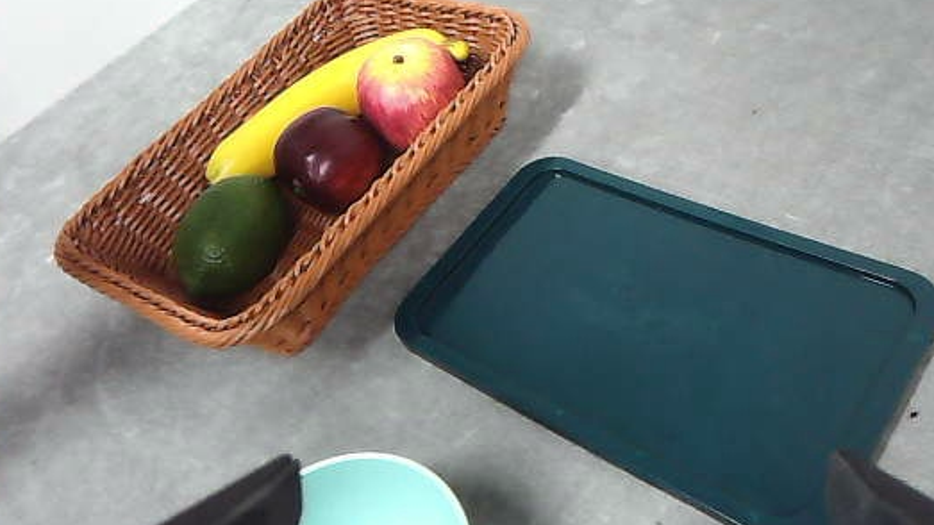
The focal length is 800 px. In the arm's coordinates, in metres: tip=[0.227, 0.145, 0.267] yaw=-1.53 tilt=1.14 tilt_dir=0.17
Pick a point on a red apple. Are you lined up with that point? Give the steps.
Red apple: pixel (408, 88)
Spot straight below the gripper: below the picture
Offset right in the picture ≈ -0.139 m
Offset up in the picture ≈ 0.366 m
Picture right, in the arm's axes = (cos(yaw), sin(yaw)) = (cos(-1.53), sin(-1.53)) = (0.041, -0.999)
Picture up, in the arm's axes = (-sin(yaw), cos(yaw)) = (0.999, 0.041)
Move = offset right · picture right + offset up · picture up = -0.139 · (0.041, -0.999) + 0.366 · (0.999, 0.041) = (0.360, 0.154) m
New position = tip + move = (0.227, 0.145) + (0.360, 0.154) = (0.587, 0.299) m
Distance to move = √(0.360² + 0.154²) = 0.392 m
Lined up (within 0.02 m)? 0.392 ≥ 0.02, so no
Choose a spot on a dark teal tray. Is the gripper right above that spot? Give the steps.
Dark teal tray: pixel (677, 343)
Spot straight below the gripper: below the picture
Offset right in the picture ≈ 0.002 m
Offset up in the picture ≈ 0.202 m
Picture right, in the arm's axes = (cos(yaw), sin(yaw)) = (cos(-1.53), sin(-1.53)) = (0.041, -0.999)
Picture up, in the arm's axes = (-sin(yaw), cos(yaw)) = (0.999, 0.041)
Move = offset right · picture right + offset up · picture up = 0.002 · (0.041, -0.999) + 0.202 · (0.999, 0.041) = (0.202, 0.006) m
New position = tip + move = (0.227, 0.145) + (0.202, 0.006) = (0.429, 0.151) m
Distance to move = √(0.202² + 0.006²) = 0.202 m
Lined up (within 0.02 m)? 0.202 ≥ 0.02, so no
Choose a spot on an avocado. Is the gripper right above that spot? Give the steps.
Avocado: pixel (227, 234)
Spot straight below the gripper: below the picture
Offset right in the picture ≈ -0.248 m
Offset up in the picture ≈ 0.282 m
Picture right, in the arm's axes = (cos(yaw), sin(yaw)) = (cos(-1.53), sin(-1.53)) = (0.041, -0.999)
Picture up, in the arm's axes = (-sin(yaw), cos(yaw)) = (0.999, 0.041)
Move = offset right · picture right + offset up · picture up = -0.248 · (0.041, -0.999) + 0.282 · (0.999, 0.041) = (0.272, 0.259) m
New position = tip + move = (0.227, 0.145) + (0.272, 0.259) = (0.499, 0.404) m
Distance to move = √(0.272² + 0.259²) = 0.376 m
Lined up (within 0.02 m)? 0.376 ≥ 0.02, so no
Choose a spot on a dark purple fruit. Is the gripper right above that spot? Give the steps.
Dark purple fruit: pixel (333, 156)
Spot straight below the gripper: below the picture
Offset right in the picture ≈ -0.187 m
Offset up in the picture ≈ 0.328 m
Picture right, in the arm's axes = (cos(yaw), sin(yaw)) = (cos(-1.53), sin(-1.53)) = (0.041, -0.999)
Picture up, in the arm's axes = (-sin(yaw), cos(yaw)) = (0.999, 0.041)
Move = offset right · picture right + offset up · picture up = -0.187 · (0.041, -0.999) + 0.328 · (0.999, 0.041) = (0.320, 0.200) m
New position = tip + move = (0.227, 0.145) + (0.320, 0.200) = (0.547, 0.345) m
Distance to move = √(0.320² + 0.200²) = 0.377 m
Lined up (within 0.02 m)? 0.377 ≥ 0.02, so no
